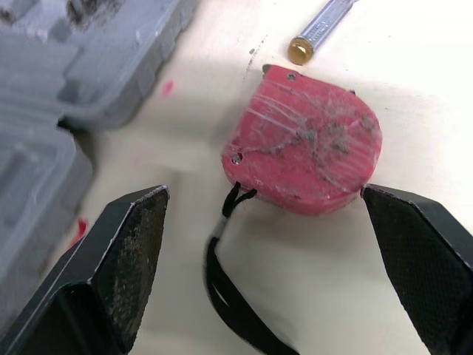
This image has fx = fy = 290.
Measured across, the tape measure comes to 2 inches.
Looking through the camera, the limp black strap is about 4 inches away.
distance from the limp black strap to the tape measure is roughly 2 inches
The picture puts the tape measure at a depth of 4 inches.
